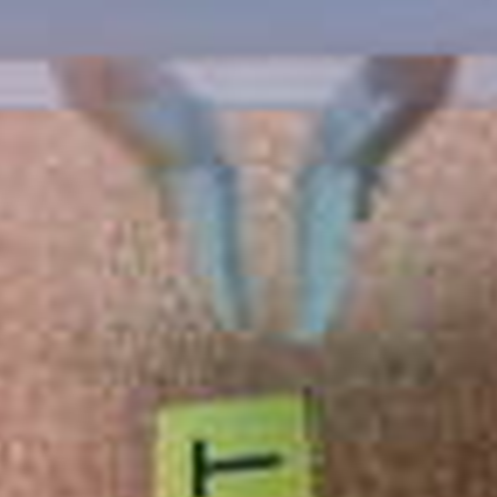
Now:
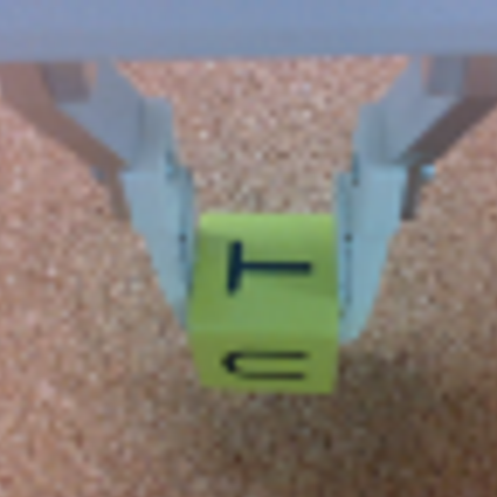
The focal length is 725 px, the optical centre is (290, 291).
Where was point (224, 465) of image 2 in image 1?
out of view
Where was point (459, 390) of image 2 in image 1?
out of view
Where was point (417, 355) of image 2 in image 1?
[481, 469]
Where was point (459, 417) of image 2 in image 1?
out of view
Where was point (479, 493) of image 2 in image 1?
out of view
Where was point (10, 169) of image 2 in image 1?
out of view
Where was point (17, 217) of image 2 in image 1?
out of view
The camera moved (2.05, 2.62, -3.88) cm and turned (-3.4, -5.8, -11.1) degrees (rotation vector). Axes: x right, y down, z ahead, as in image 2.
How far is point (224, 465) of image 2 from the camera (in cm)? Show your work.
Match in image 1: out of view, so can't triangulate
Depth ≈ 21.2 cm
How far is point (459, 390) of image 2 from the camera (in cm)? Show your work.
Match in image 1: out of view, so can't triangulate
Depth ≈ 22.1 cm
